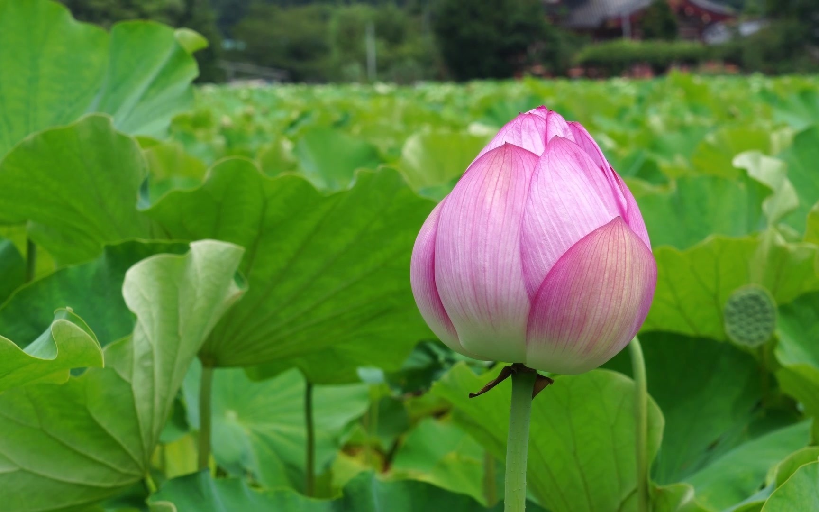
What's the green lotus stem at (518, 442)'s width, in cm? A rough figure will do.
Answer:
~1 cm
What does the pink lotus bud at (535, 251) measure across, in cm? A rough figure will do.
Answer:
~12 cm
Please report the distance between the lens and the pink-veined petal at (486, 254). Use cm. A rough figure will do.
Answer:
~62 cm
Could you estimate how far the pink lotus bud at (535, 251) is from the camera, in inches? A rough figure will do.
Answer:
~24 in
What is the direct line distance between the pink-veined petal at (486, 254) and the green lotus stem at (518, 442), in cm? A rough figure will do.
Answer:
~10 cm
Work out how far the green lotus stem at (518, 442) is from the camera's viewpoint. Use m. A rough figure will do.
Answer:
~0.64 m
